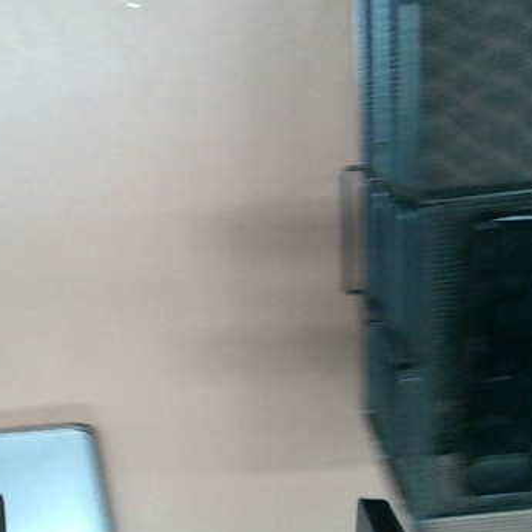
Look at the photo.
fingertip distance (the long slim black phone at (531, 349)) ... 22.1 cm.
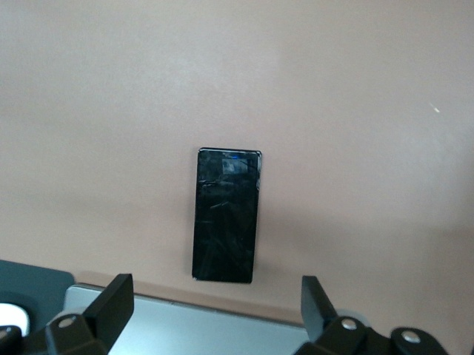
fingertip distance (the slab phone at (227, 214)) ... 16.5 cm.
